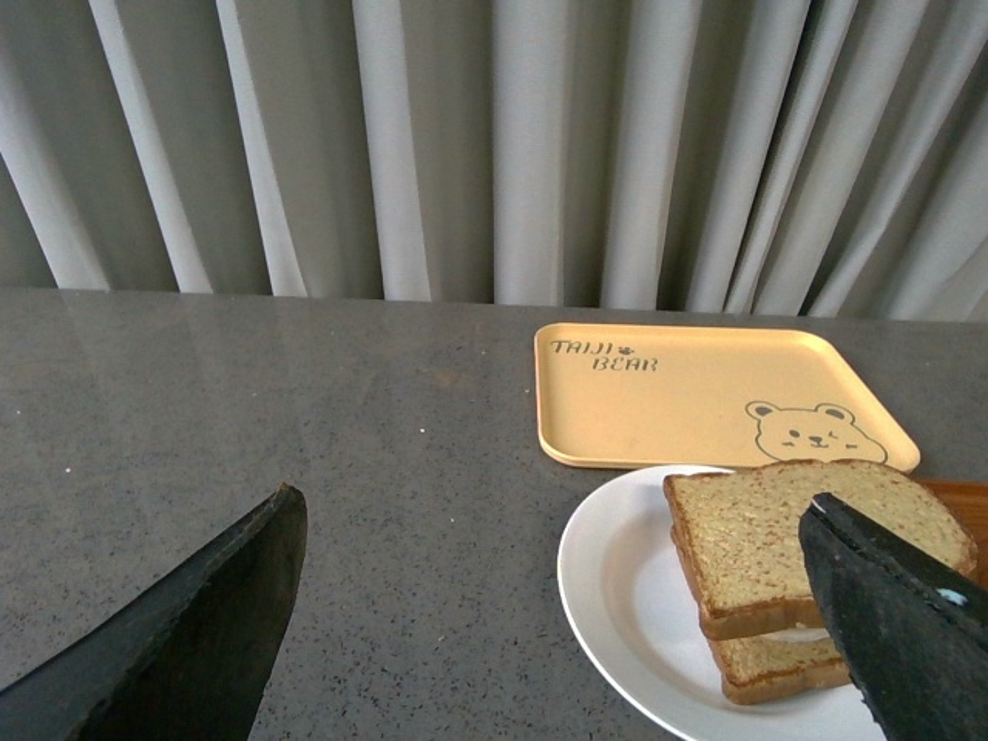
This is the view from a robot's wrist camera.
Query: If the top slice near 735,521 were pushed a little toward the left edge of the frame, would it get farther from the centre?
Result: No
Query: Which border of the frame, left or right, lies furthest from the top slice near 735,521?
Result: Left
